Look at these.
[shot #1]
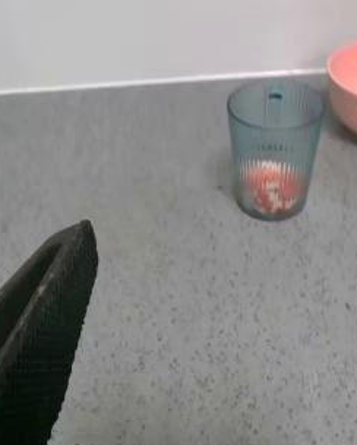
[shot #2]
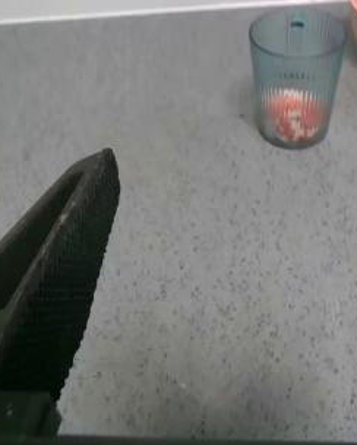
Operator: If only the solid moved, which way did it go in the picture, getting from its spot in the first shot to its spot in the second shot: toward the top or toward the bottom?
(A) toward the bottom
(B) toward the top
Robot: B
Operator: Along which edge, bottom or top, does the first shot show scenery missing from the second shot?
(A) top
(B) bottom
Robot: A
